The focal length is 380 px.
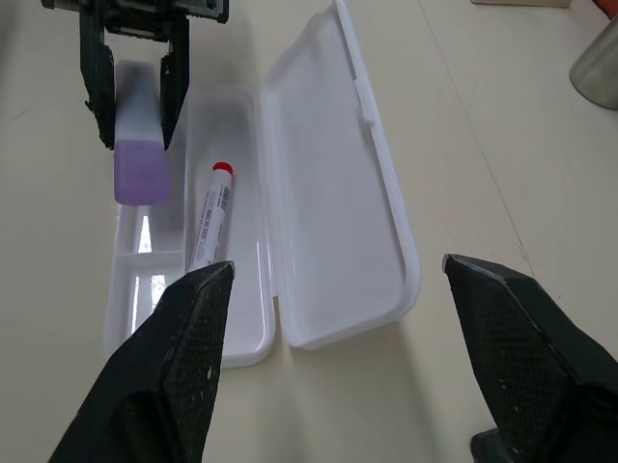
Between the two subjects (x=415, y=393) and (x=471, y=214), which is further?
(x=471, y=214)

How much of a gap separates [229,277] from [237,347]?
12.1 centimetres

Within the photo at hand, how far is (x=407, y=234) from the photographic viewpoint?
0.155 m

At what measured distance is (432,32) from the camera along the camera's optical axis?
38.6cm

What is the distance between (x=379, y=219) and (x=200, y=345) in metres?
0.112

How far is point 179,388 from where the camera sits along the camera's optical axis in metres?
0.063

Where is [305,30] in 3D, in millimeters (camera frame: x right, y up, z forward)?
(1, 133, 249)

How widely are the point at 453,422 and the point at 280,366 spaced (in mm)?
104

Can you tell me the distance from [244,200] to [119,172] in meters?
0.082

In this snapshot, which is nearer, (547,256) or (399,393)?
(399,393)

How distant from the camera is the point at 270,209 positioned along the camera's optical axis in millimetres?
250

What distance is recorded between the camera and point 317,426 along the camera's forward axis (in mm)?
200

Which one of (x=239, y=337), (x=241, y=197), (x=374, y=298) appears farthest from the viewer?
(x=241, y=197)

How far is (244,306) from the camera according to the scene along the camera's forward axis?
220 mm

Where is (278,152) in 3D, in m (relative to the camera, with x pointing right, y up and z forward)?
(-0.018, 0.055, 0.263)

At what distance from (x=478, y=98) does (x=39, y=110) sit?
35.9 cm

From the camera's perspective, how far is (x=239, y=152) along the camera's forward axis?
0.270 meters

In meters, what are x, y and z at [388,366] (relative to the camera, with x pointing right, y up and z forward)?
(0.049, -0.078, 0.221)

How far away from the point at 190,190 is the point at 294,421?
5.97 inches

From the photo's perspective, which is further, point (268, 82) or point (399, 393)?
point (268, 82)

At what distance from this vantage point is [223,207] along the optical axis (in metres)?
0.234

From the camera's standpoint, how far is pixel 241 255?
9.22 inches

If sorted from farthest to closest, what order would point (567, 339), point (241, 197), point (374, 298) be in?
1. point (241, 197)
2. point (374, 298)
3. point (567, 339)
